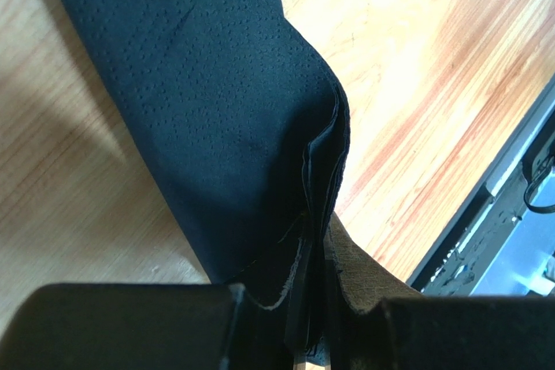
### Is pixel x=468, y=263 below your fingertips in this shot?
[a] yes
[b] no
a

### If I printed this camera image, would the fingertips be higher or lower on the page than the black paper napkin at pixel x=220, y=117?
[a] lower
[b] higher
a

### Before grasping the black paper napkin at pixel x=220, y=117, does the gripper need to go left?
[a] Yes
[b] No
a

